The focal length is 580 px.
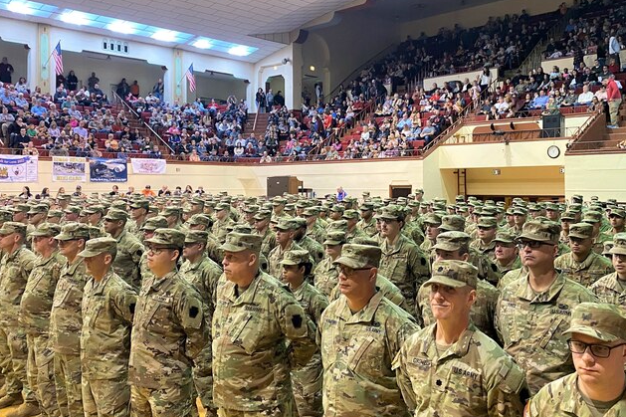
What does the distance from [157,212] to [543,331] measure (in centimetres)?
749

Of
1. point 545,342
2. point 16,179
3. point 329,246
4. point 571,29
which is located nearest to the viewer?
point 545,342

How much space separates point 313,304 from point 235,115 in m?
25.4

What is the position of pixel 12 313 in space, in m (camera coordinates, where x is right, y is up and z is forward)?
(-2.78, -0.98, 5.47)

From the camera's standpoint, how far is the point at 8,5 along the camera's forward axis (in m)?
23.4

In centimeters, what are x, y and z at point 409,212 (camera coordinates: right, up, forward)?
(160, -7, 946)

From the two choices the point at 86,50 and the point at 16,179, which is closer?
the point at 16,179

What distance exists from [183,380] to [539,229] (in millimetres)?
2422

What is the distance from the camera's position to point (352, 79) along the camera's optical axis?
99.0 feet

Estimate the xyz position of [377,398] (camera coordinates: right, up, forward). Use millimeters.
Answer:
(323, -946, 2849)

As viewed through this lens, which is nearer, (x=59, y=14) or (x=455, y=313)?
(x=455, y=313)

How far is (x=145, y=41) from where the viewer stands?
28.7m

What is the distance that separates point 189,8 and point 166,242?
2205cm

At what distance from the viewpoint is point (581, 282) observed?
183 inches

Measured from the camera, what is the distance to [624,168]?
13.7m

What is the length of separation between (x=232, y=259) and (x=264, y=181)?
2036 cm

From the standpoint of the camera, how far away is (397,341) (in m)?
2.83

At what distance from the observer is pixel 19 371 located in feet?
18.1

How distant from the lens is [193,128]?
26.0 m

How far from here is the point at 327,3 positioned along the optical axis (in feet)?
78.8

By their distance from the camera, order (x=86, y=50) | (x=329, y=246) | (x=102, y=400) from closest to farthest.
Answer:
(x=102, y=400) < (x=329, y=246) < (x=86, y=50)

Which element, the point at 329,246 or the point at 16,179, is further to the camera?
the point at 16,179

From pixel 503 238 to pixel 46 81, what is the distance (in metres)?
24.9
